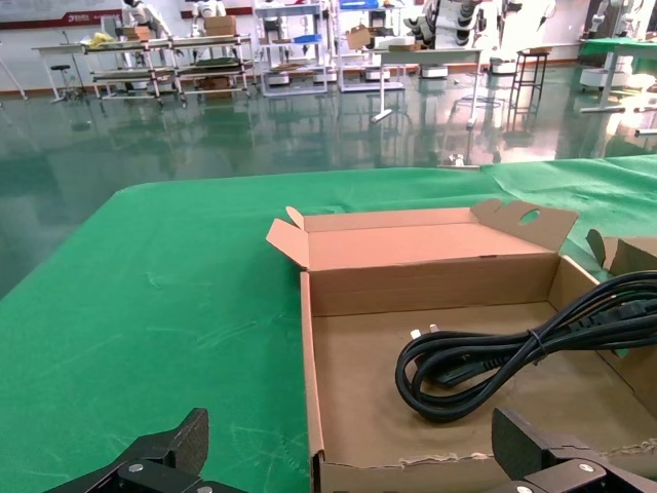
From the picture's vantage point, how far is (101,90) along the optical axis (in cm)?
510.4

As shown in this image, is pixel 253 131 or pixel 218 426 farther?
pixel 253 131

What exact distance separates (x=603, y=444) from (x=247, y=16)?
5.46 metres

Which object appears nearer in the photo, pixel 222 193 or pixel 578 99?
pixel 222 193

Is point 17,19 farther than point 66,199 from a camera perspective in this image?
Yes

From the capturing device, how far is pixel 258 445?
0.27m

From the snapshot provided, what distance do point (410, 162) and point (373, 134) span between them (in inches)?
30.28

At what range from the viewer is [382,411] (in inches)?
11.56

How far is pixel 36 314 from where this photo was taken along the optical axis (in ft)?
1.39

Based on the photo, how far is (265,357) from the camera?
35.4 cm

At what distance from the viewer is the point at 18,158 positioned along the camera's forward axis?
334.9 centimetres

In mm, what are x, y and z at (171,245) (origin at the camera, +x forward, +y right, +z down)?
(549, -210, 2)

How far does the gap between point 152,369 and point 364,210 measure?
0.37 metres

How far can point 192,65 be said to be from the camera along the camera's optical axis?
4717 mm

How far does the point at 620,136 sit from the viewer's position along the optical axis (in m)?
3.03

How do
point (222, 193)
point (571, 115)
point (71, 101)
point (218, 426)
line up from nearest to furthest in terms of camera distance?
1. point (218, 426)
2. point (222, 193)
3. point (571, 115)
4. point (71, 101)

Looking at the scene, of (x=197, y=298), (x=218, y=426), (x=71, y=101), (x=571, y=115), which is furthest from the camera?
(x=71, y=101)

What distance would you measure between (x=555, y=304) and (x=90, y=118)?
5.12 m

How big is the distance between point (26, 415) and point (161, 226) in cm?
34.3

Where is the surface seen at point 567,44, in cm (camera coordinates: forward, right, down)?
(495.2, 300.3, -248.5)

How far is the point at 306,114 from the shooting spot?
409.3cm

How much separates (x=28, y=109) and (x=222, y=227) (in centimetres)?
586.5

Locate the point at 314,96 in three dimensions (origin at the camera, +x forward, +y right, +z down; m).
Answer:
(4.888, -0.135, -1.804)
